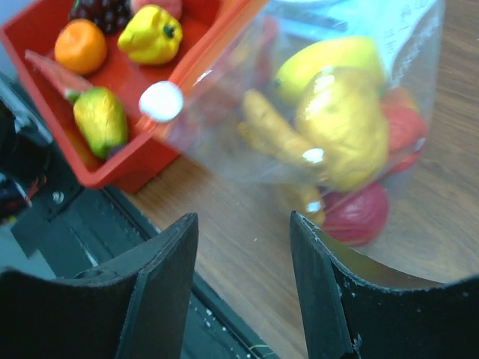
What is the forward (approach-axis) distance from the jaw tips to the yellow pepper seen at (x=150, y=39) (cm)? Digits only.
34.8
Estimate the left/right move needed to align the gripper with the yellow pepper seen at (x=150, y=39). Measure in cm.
13.6 to the left
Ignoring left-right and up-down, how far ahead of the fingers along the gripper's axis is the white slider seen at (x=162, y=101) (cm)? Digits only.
2.7
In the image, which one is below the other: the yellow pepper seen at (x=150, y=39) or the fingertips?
the fingertips
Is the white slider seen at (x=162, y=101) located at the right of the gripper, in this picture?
nope
